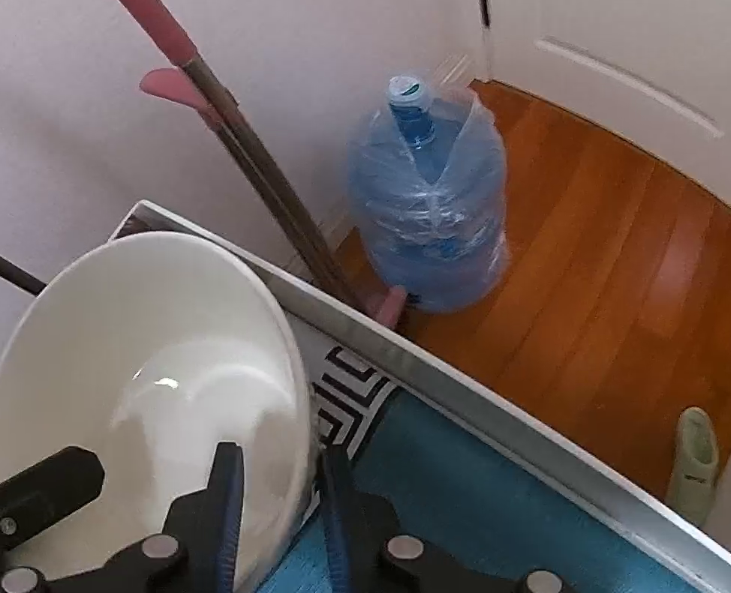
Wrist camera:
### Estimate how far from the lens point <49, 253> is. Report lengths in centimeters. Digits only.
51.4

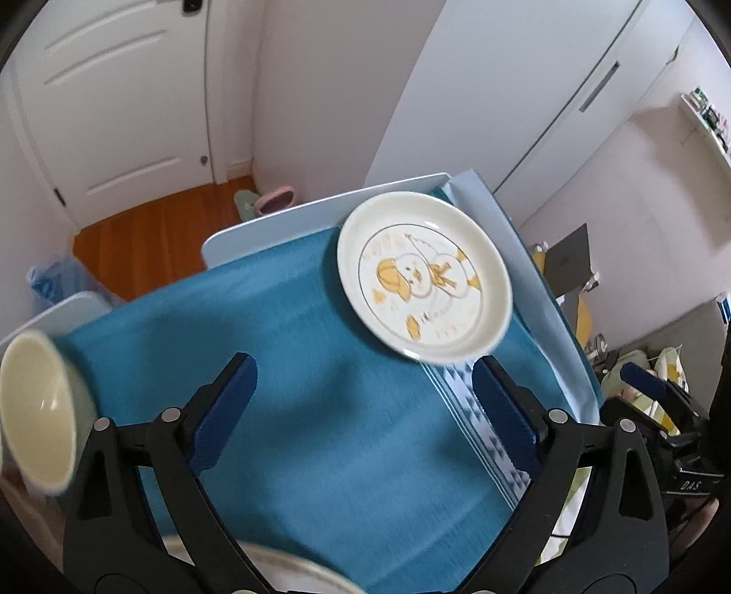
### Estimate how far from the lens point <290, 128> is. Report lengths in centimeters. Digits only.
65.9

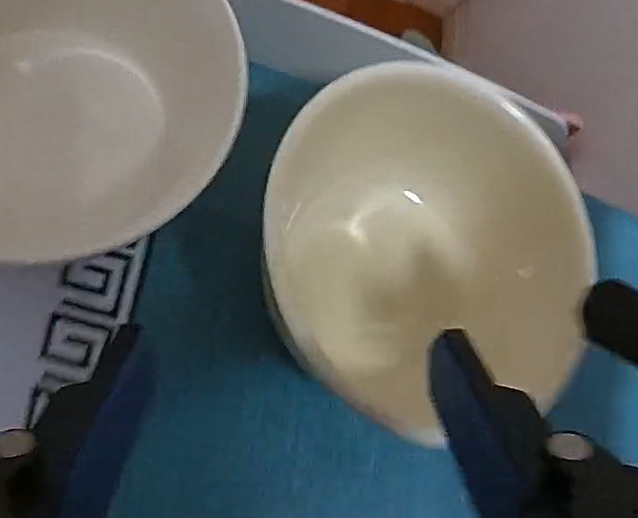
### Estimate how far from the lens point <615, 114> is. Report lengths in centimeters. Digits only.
71.0

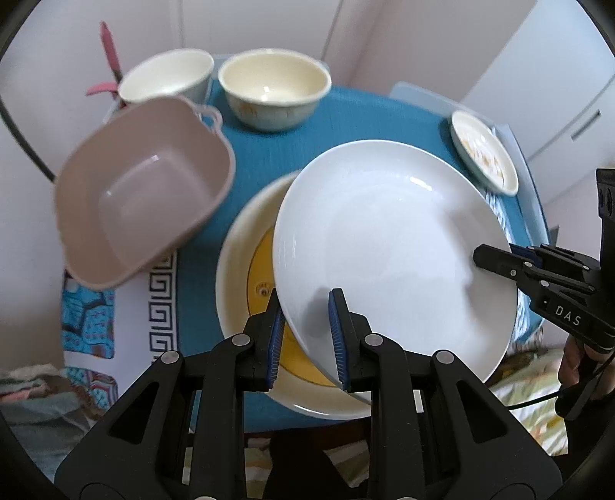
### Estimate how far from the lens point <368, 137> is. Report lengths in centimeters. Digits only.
28.0

